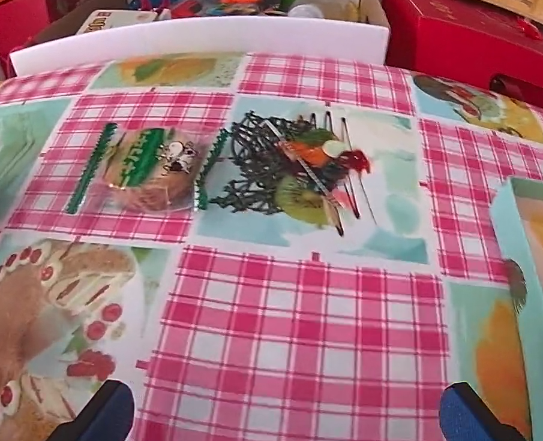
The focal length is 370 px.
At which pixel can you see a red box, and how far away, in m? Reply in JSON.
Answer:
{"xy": [505, 57], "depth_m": 0.316}

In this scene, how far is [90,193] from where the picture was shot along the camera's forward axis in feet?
0.651

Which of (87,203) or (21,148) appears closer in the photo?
(87,203)

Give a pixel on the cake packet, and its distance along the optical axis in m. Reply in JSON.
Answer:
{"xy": [151, 171], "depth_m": 0.179}

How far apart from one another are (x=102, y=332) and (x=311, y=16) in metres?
0.358

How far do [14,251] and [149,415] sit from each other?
127mm

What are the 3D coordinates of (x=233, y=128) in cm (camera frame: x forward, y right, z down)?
(22.6, -2.4, -5.8)

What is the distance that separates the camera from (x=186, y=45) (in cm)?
31.0

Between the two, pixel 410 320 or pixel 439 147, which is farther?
pixel 439 147

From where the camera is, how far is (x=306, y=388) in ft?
0.425

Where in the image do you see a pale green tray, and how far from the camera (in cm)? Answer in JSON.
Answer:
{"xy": [511, 236], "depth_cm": 15.7}

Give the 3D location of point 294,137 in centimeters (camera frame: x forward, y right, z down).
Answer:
(22.1, 1.4, -5.1)

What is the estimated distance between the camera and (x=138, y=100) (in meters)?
0.244

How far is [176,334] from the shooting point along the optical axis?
0.144m

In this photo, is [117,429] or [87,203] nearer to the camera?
[117,429]

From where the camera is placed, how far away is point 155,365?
0.134 meters

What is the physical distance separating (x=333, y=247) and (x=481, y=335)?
3.24 inches

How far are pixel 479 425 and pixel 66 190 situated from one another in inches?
9.11

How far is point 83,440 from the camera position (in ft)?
0.221

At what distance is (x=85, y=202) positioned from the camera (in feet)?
0.638
